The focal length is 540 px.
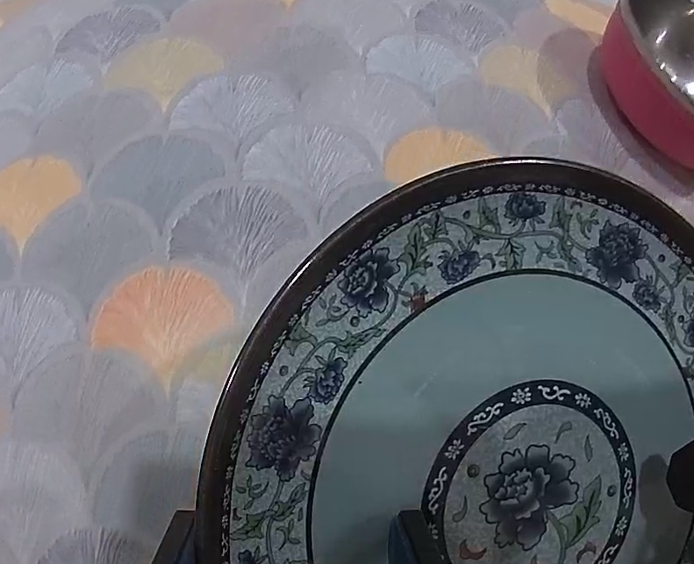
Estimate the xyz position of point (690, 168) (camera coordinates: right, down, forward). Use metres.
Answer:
(0.198, -0.075, 0.264)

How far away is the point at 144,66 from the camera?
0.237m

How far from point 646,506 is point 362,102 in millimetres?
201

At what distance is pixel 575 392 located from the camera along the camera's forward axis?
5.29 inches

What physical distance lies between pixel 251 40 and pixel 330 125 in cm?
6.6

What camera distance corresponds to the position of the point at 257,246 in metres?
0.210

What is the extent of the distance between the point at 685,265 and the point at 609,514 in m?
0.076

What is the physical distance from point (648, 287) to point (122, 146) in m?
0.208

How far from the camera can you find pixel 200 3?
0.257 m

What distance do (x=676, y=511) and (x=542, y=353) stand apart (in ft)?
0.223

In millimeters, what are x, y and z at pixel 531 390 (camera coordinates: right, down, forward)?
(48, 26, 132)

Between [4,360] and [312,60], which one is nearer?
[4,360]

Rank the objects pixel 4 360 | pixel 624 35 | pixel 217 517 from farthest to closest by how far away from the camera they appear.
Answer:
pixel 624 35, pixel 4 360, pixel 217 517

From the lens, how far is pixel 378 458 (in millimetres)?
120

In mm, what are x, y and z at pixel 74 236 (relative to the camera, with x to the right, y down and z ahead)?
(-109, -22, 201)

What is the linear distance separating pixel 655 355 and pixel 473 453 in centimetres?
6.5

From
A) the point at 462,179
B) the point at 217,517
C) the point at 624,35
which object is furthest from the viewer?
the point at 624,35

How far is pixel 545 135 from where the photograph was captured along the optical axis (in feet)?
0.840

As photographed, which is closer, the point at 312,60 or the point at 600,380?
the point at 600,380

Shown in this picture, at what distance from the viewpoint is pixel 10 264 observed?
0.192 metres

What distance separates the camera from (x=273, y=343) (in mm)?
112

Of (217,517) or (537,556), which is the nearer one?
(217,517)

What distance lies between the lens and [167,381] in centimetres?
18.6
